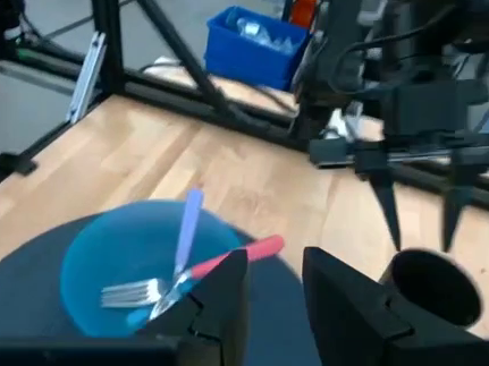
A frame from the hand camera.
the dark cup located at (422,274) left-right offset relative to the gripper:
right: 6 inches
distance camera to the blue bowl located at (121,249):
16 inches
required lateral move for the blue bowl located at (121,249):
left
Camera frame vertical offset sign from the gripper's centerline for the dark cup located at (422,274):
down
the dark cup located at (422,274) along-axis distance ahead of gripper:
8 inches
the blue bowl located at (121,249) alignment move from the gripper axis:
left: 5 inches, then down: 5 inches
